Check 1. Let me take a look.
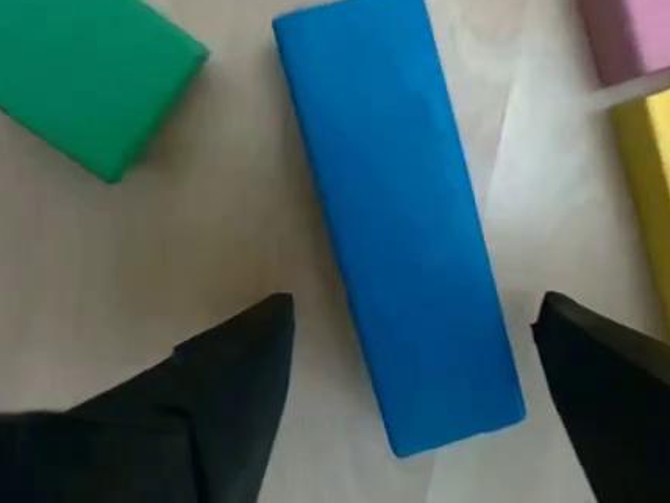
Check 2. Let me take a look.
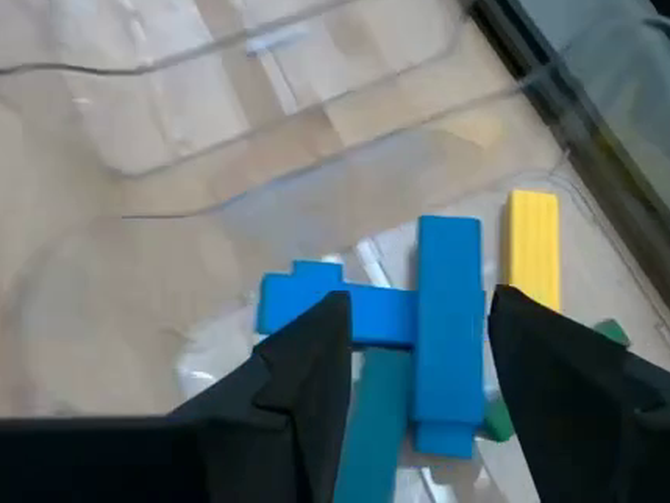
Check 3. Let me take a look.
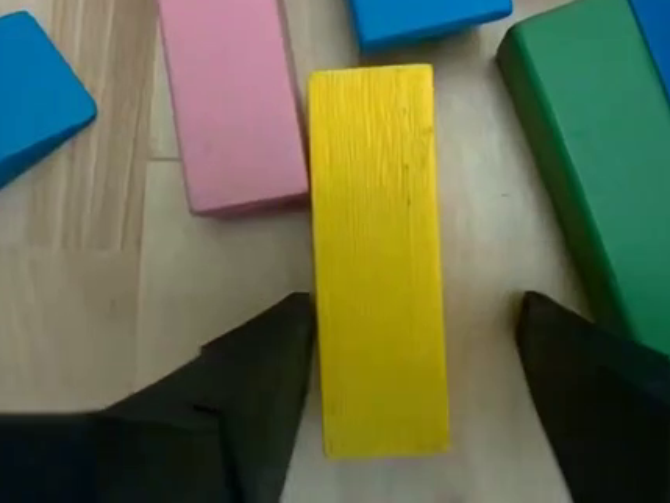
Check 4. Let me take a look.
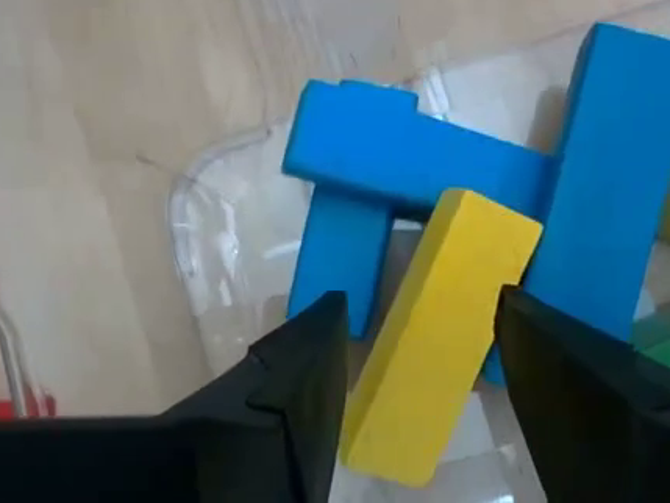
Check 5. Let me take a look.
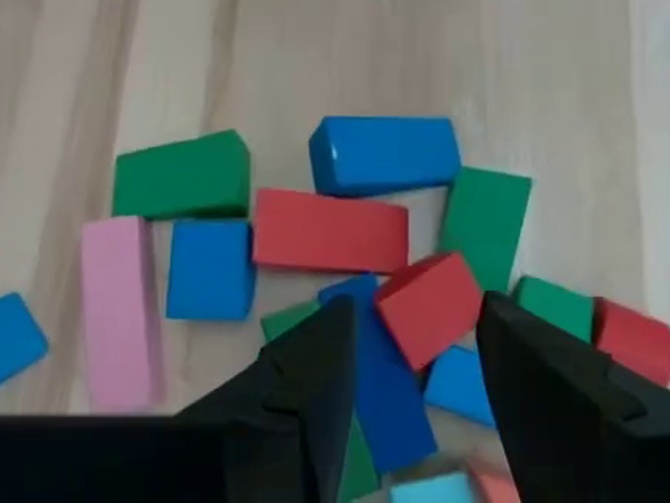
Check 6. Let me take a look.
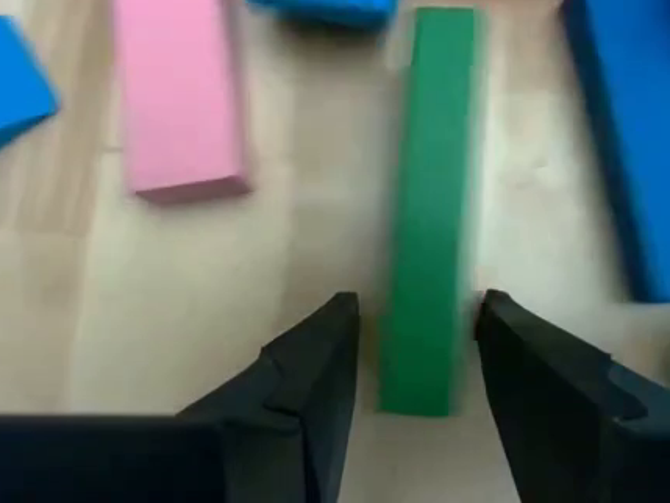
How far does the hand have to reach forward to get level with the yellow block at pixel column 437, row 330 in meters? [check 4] 0.018 m.
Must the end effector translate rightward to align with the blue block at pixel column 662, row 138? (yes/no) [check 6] Yes.
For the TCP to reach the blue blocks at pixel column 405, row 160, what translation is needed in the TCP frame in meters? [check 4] 0.002 m to the left, 0.023 m up, 0.040 m forward.
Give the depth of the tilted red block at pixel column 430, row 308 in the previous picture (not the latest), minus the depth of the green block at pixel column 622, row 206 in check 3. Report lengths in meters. 0.088 m.
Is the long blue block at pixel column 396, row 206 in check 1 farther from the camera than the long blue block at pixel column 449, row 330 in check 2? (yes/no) No.
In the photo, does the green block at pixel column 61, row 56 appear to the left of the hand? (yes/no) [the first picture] Yes.
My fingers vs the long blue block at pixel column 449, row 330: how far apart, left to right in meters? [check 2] 0.022 m to the right.
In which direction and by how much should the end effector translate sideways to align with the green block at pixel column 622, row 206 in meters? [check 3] 0.038 m to the right.
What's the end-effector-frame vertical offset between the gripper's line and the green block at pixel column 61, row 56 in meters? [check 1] 0.052 m up.
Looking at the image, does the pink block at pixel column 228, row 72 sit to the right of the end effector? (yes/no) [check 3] No.
